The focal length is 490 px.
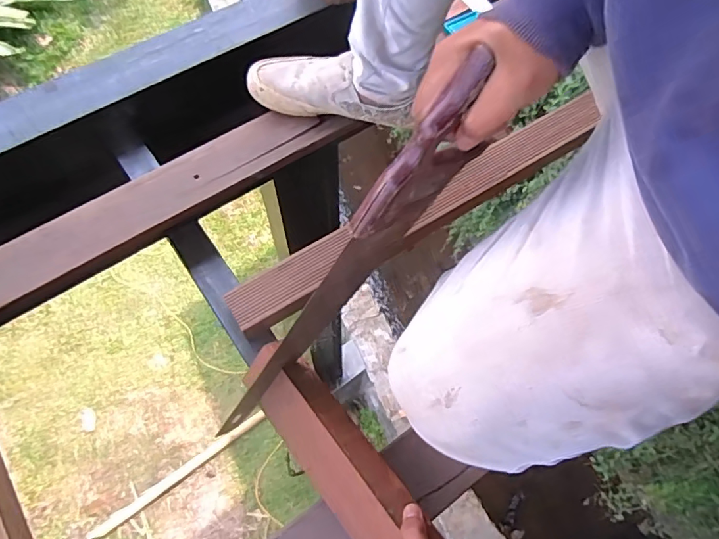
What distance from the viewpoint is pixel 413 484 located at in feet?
1.757

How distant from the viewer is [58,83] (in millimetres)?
785

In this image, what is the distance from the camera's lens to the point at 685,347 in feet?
0.934

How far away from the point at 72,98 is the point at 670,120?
2.773 feet

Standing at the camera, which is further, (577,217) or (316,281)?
(316,281)

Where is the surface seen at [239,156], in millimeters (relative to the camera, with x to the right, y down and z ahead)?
(-180, -170, 734)

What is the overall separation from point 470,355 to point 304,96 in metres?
0.533

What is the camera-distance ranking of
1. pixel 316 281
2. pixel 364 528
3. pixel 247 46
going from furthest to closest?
1. pixel 247 46
2. pixel 316 281
3. pixel 364 528

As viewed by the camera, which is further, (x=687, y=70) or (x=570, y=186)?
(x=570, y=186)

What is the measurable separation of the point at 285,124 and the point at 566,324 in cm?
57.4

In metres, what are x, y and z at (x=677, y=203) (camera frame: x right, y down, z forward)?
(0.154, -0.032, 0.237)

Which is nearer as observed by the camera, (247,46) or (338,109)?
(338,109)

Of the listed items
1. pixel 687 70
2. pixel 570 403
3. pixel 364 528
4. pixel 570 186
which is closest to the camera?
pixel 687 70

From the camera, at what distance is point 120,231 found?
25.91 inches

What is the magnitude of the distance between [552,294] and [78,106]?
782 mm

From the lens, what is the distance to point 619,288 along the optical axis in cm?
30.3

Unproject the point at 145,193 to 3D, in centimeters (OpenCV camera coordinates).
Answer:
(-30.0, -10.7, 68.5)

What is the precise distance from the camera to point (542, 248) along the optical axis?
1.126ft

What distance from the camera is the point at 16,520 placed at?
0.485 meters

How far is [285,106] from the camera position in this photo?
0.742 meters

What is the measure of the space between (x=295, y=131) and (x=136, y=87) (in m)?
0.282

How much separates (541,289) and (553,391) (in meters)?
0.065

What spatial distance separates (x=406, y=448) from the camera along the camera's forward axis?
55.0 cm
